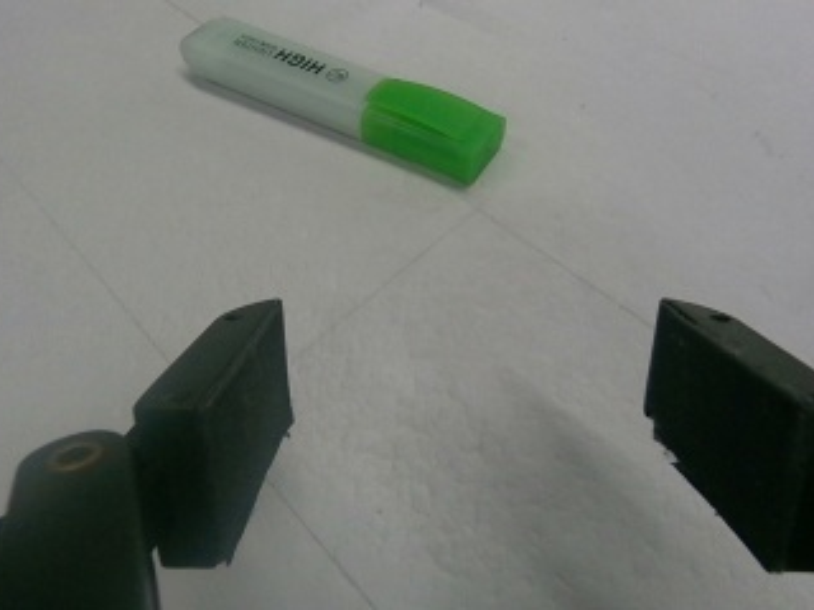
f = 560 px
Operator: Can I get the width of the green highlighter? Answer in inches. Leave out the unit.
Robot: 0.9
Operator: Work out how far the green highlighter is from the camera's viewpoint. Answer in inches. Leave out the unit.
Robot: 6.6
